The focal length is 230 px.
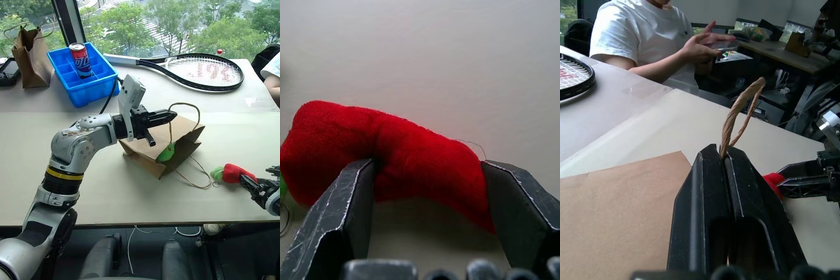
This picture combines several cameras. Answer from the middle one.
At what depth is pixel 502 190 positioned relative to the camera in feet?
0.269

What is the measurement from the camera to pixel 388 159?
0.306ft

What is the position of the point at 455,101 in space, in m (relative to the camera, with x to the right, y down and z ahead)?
(0.019, -0.021, 0.126)

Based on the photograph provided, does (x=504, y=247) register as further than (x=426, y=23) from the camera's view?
No

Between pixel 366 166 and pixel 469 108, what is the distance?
0.065m

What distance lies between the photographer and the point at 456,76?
13.3 centimetres

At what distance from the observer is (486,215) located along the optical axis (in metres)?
0.090

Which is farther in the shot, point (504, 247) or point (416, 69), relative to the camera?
point (416, 69)

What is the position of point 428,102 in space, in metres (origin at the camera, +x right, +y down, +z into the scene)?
(0.005, -0.021, 0.128)

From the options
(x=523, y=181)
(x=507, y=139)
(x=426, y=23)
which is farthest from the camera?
(x=426, y=23)

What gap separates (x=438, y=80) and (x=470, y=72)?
0.75 inches

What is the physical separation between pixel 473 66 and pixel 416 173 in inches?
3.13

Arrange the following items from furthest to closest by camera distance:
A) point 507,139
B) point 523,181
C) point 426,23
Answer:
point 426,23 > point 507,139 > point 523,181

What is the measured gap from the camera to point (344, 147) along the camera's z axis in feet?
0.307

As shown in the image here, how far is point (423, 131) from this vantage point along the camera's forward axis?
3.85 inches

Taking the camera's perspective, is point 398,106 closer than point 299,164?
No

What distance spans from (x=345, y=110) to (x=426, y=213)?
59 millimetres

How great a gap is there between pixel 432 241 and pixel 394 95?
0.262ft

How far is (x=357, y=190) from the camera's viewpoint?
69 millimetres

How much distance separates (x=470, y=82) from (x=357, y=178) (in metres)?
0.086

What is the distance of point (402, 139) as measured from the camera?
0.094m

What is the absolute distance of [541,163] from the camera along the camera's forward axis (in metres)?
0.106

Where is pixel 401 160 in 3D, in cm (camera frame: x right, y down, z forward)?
(-0.7, 0.8, 9.1)
